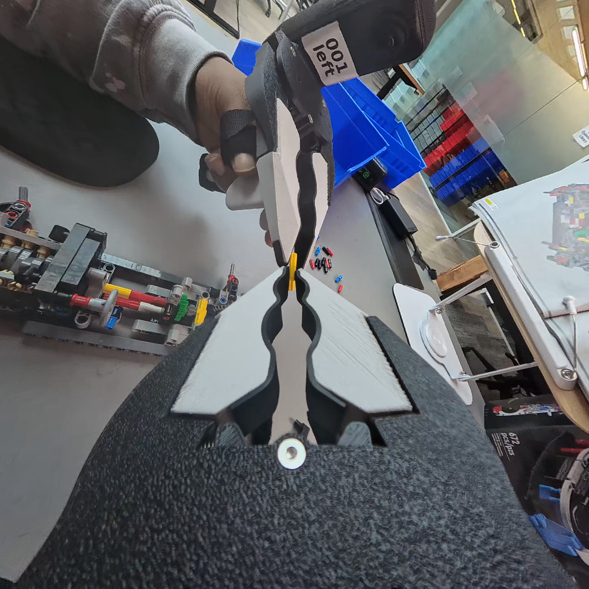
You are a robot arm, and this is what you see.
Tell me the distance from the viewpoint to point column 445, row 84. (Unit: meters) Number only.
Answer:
4.272
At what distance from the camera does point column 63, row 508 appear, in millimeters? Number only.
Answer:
139
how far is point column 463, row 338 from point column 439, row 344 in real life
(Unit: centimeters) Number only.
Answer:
234.9
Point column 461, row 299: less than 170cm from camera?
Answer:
No.
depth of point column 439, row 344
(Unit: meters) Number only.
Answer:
0.466
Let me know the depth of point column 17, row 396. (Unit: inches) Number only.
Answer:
5.8
